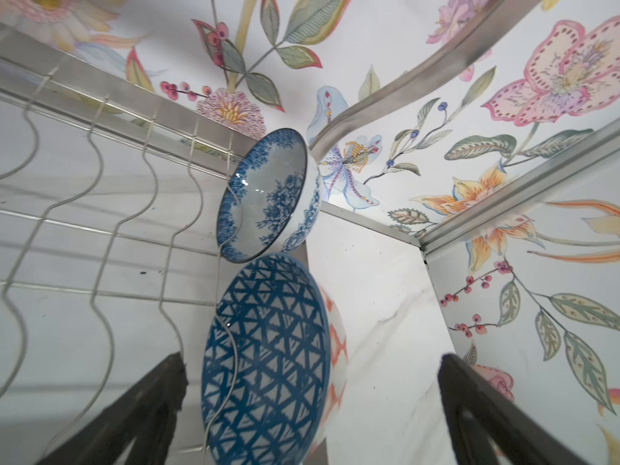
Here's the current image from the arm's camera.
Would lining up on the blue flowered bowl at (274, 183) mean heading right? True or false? false
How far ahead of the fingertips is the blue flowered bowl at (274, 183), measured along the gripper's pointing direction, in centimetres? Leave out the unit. 20.0
